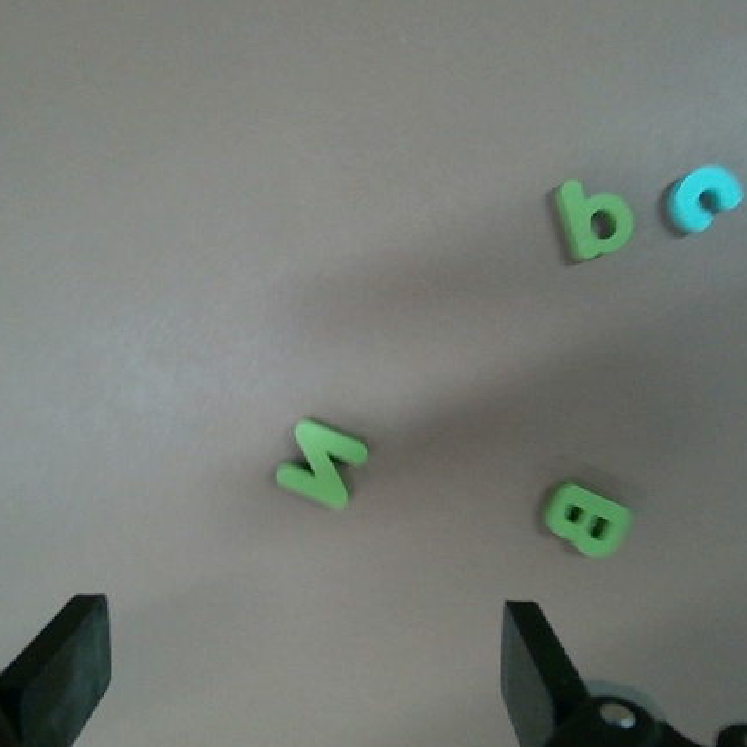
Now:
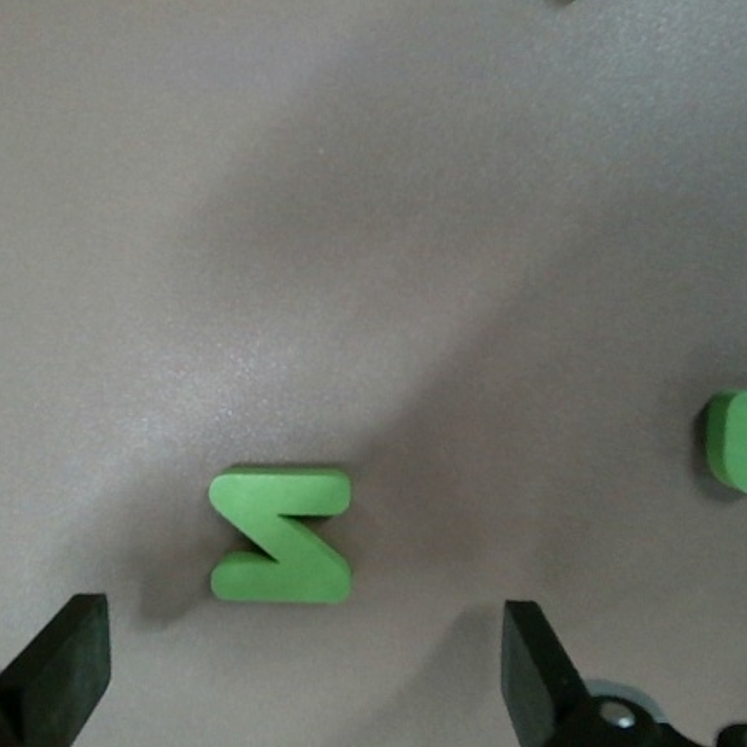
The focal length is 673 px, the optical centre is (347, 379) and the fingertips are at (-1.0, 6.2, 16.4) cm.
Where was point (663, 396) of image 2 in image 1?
[536, 471]
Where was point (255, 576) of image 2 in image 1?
[299, 479]
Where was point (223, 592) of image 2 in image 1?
[281, 480]
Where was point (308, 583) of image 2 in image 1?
[325, 494]
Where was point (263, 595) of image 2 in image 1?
[301, 490]
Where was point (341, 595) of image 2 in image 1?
[340, 507]
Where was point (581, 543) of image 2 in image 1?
[466, 528]
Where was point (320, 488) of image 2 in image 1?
[352, 447]
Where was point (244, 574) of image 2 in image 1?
[294, 476]
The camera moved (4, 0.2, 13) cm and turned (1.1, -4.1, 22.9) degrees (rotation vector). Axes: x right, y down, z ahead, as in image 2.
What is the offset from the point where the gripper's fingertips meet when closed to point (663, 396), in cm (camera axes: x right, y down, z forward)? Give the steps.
Same point in image 1: (536, 471)
Lens distortion: small
Corrected for the turn = (536, 471) rotated by (-1.1, 4.1, -22.9) degrees = (613, 394)
Shift in x = 613 - 663 = -50 px
Pixels from centre = 613 - 347 = 266 px
Depth = (focal length * move right - pixels from centre * move ahead) / shift = (673 * 4 - 266 * 13) / (-50) = (2692 - 3458) / (-50) = -766 / (-50) = 15.3 cm
Right of the camera = (x - centre x) * depth / focal length = (663 - 347) * 15.3 / 673 = 7.2 cm
Down from the camera = (y - centre y) * depth / focal length = (396 - 379) * 15.3 / 673 = 0.4 cm
From the fingertips = (right, down, depth) - fingertips = (7.2, 0.4, 15.3) - (-1.0, 6.2, 16.4) = (8.2, -5.8, -1.1) cm
If I closed now, would that point be between the fingertips? no
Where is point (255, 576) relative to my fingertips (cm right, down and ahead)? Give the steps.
Same point in image 1: (299, 479)
Lens distortion: small
Corrected for the turn = (299, 479) rotated by (-1.1, 4.1, -22.9) degrees = (391, 493)
Shift in x = 391 - 255 = 136 px
Pixels from centre = 391 - 347 = 44 px
Depth = (focal length * move right - pixels from centre * move ahead) / shift = (673 * 4 - 44 * 13) / 136 = (2692 - 572) / 136 = 2120 / 136 = 15.6 cm
Right of the camera = (x - centre x) * depth / focal length = (255 - 347) * 15.6 / 673 = -2.1 cm
Down from the camera = (y - centre y) * depth / focal length = (576 - 379) * 15.6 / 673 = 4.6 cm
From the fingertips = (right, down, depth) - fingertips = (-2.1, 4.6, 15.6) - (-1.0, 6.2, 16.4) = (-1.1, -1.6, -0.8) cm
If I closed now, would that point be between the fingertips? maybe
